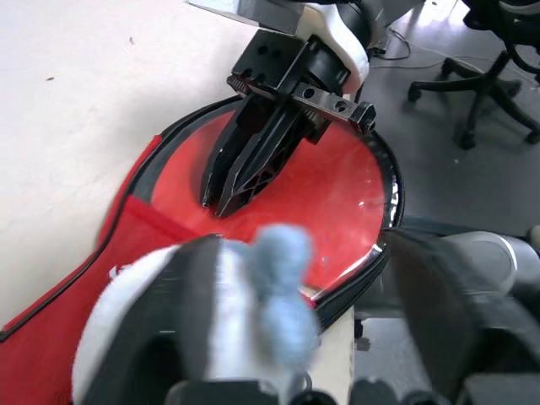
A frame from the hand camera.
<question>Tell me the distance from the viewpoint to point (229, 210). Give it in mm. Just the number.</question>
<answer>195</answer>
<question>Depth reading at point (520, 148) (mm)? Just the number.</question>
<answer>1406</answer>
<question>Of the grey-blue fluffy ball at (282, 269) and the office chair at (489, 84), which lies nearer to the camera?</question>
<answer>grey-blue fluffy ball</answer>
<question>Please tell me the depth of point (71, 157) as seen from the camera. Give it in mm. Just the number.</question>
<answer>214</answer>
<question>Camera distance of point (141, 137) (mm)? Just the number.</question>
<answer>230</answer>
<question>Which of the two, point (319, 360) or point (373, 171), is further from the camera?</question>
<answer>point (373, 171)</answer>
